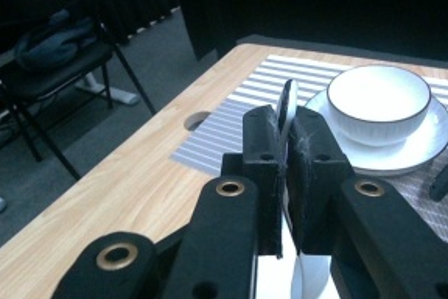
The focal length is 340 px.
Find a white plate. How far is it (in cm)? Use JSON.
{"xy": [392, 159], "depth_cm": 39.5}
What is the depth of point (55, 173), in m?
1.442
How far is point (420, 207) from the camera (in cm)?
34.9
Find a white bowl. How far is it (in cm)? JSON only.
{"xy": [378, 94], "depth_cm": 43.3}
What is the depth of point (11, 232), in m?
1.232
